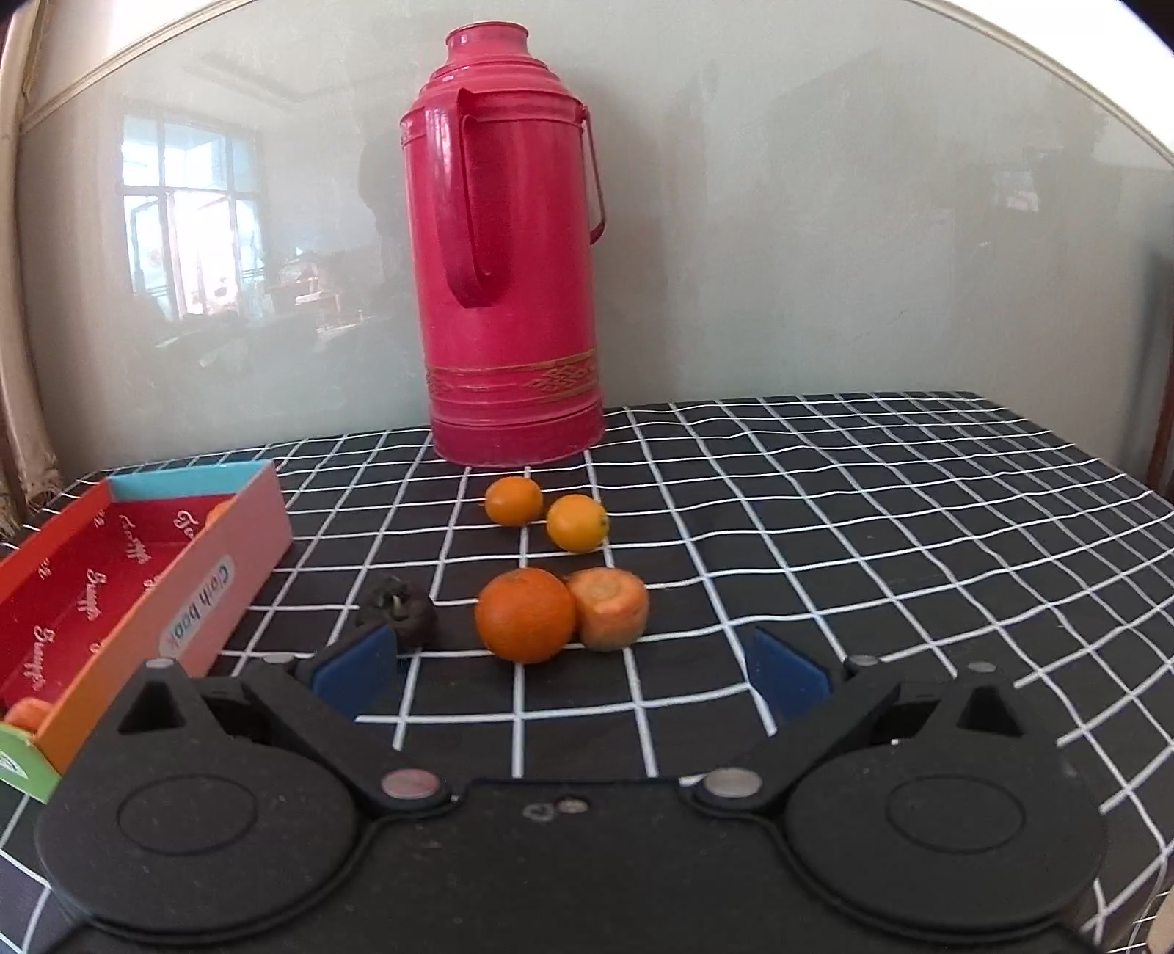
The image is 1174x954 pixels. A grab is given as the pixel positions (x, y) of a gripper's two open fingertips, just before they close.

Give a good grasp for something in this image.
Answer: [[510, 534], [648, 548]]

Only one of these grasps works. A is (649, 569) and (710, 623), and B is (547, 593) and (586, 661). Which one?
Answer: B

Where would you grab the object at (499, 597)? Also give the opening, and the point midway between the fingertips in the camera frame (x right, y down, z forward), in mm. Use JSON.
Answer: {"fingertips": [[462, 649], [660, 603]], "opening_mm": 89, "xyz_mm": [-4, 55, 229]}

